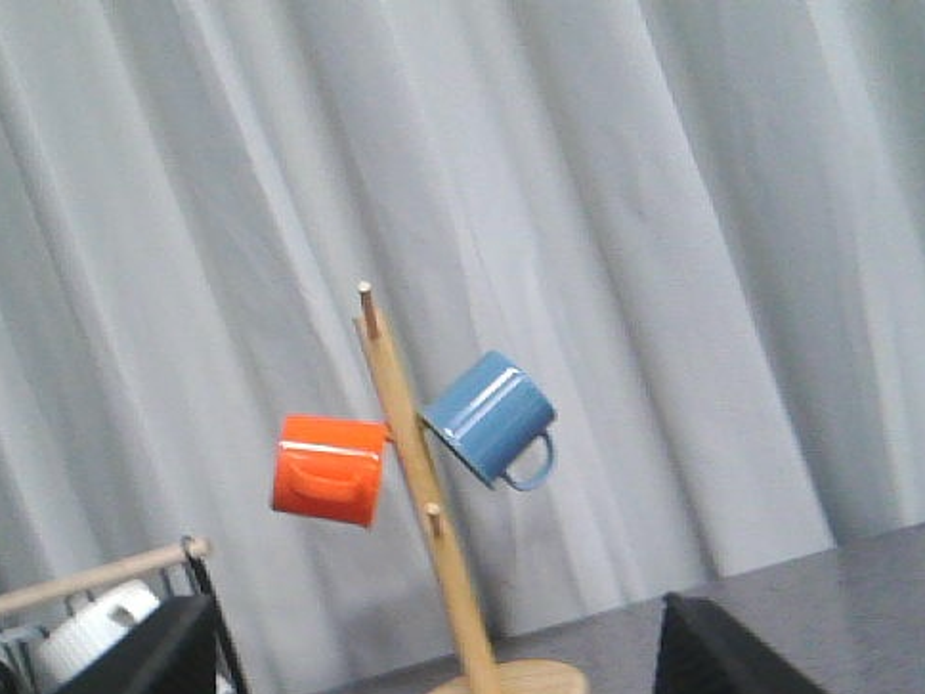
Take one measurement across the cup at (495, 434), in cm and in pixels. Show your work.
Physical span: about 7.4 cm
Opposite edges: (464, 464), (541, 392)
Span in the image = sqrt((541 - 464)^2 + (464 - 392)^2) = 105 px
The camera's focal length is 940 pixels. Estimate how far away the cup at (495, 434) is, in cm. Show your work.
Distance from the camera = focal length * physical span / span in the image = 940 * 7.4 / 105 = 66.2 cm
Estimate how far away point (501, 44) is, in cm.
80.0
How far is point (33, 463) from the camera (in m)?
0.84
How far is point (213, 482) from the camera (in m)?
0.85
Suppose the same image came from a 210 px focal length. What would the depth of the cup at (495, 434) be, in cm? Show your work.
Distance from the camera = focal length * physical span / span in the image = 210 * 7.4 / 105 = 14.8 cm
